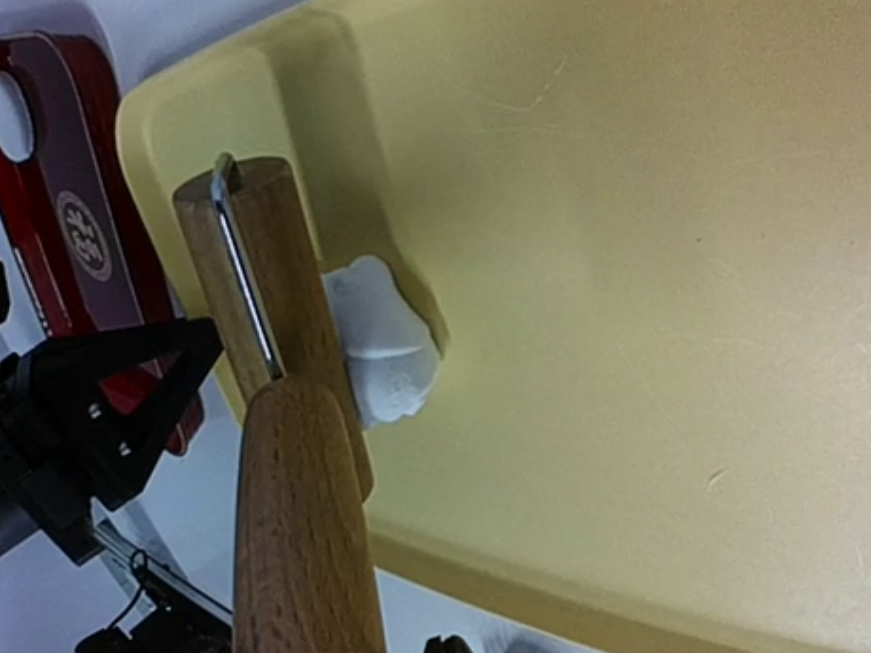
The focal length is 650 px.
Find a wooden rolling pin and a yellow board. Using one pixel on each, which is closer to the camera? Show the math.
Wooden rolling pin: at (305, 627), depth ~ 9.0 cm
Yellow board: at (639, 135), depth ~ 12.0 cm
Depths: 9.0 < 12.0
Closer: wooden rolling pin
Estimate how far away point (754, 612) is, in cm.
15.9
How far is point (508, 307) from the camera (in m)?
0.169
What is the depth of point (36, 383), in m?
0.233
